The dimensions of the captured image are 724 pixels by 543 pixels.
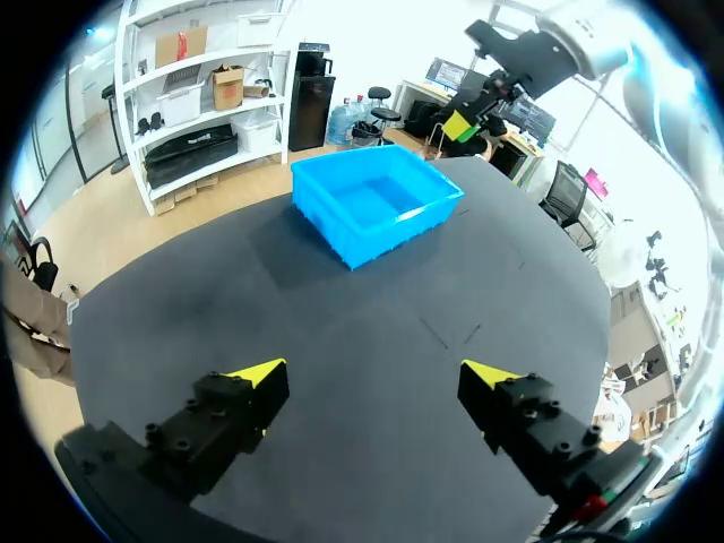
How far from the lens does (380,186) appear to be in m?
0.42

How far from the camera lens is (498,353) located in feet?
0.92

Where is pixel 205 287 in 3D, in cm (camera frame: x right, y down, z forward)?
(-20.3, 1.4, 23.8)

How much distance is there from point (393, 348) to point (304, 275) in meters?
0.14

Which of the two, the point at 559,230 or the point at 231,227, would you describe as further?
the point at 559,230

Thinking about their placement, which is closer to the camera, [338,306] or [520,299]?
[338,306]

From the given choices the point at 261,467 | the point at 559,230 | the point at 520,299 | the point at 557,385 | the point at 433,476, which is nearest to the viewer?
the point at 261,467

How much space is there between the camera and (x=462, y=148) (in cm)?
159.6

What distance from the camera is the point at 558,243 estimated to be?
1.735 ft

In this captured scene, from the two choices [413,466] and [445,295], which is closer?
[413,466]

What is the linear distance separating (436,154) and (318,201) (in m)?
2.07

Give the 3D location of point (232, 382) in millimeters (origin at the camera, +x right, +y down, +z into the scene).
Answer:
(-52, 39, 70)

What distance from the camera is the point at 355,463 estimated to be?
17.1cm

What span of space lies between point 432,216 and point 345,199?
14.2cm

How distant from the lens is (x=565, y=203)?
4.366 feet

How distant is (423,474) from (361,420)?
0.09 m

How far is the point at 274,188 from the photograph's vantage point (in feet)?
4.66

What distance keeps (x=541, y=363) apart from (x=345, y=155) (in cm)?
44.9

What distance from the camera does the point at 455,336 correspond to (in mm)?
280

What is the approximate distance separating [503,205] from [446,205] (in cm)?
31.0

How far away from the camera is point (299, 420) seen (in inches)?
7.38

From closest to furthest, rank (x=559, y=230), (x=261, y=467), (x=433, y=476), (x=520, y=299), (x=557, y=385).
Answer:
1. (x=261, y=467)
2. (x=433, y=476)
3. (x=557, y=385)
4. (x=520, y=299)
5. (x=559, y=230)

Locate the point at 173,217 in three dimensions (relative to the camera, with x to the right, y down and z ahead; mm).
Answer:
(-1281, -379, 1097)
